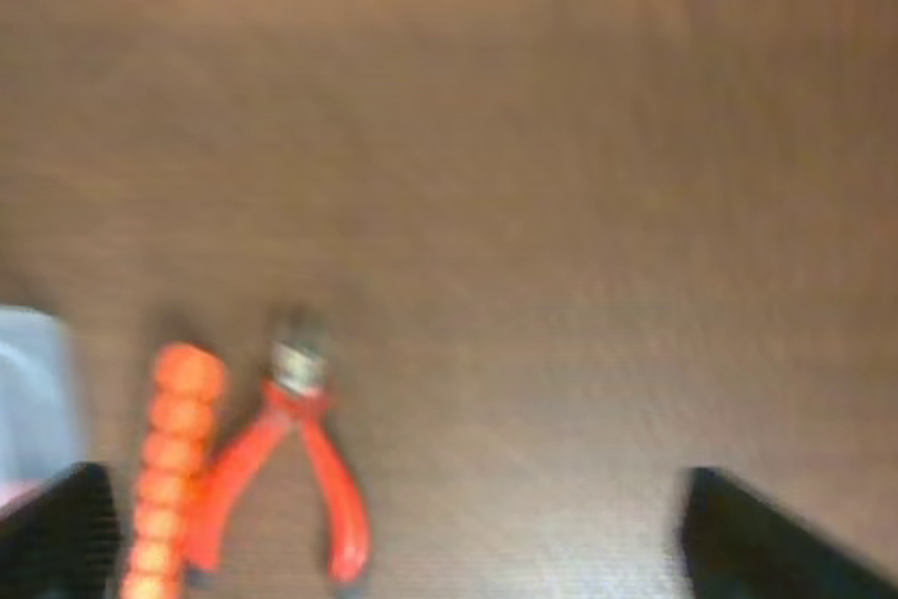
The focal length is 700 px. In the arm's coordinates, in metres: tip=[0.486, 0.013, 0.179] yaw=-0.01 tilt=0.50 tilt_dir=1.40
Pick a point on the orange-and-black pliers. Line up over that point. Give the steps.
Orange-and-black pliers: at (298, 395)
Going straight down, the gripper lands at: (352, 361)
Gap right in the image ~ -0.022 m
Gap up in the image ~ -0.013 m
Image right, in the arm's axes = (cos(yaw), sin(yaw)) = (cos(-0.01), sin(-0.01)) = (1.000, -0.010)
Image up, in the arm's axes = (-sin(yaw), cos(yaw)) = (0.010, 1.000)
Move = gap right * image right + gap up * image up = -0.022 * (1.000, -0.010) + (-0.013) * (0.010, 1.000) = (-0.022, -0.013) m
New position = tip + move = (0.486, 0.013) + (-0.022, -0.013) = (0.464, 0.000) m
Distance to move = sqrt((-0.022)**2 + (-0.013)**2) = 0.026 m
Lined up before moving (within 0.02 m)? 0.026 >= 0.02, so no
